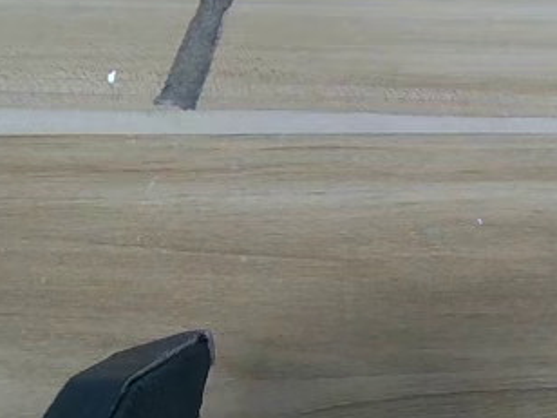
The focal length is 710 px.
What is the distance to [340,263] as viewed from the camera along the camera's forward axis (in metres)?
0.133

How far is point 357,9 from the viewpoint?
19.7 cm

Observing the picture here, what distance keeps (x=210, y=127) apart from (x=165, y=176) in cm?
1.8

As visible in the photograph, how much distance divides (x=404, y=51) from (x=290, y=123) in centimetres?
4.1

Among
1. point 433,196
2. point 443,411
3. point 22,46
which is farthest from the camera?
point 22,46

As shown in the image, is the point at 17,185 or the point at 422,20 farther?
the point at 422,20

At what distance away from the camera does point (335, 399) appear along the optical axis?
11.3 cm

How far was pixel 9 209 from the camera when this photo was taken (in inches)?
5.81

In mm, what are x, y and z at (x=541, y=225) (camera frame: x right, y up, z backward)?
(53, -3, -137)

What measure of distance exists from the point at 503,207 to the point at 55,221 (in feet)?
0.290

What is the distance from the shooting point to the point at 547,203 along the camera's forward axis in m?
0.141

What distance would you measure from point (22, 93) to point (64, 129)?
0.018 metres

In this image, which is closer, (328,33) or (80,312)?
(80,312)

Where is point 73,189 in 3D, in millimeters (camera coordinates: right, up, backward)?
(-40, 3, -151)

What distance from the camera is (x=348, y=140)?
0.158 meters

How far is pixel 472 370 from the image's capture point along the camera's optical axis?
0.115 meters

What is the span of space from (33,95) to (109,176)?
0.035 m

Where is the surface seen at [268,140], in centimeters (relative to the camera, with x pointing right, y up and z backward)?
(-0.1, 1.4, -15.9)

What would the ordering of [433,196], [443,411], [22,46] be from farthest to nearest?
[22,46]
[433,196]
[443,411]

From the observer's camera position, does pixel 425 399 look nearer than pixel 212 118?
Yes

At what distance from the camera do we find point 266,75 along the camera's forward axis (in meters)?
0.177

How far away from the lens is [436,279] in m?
0.129
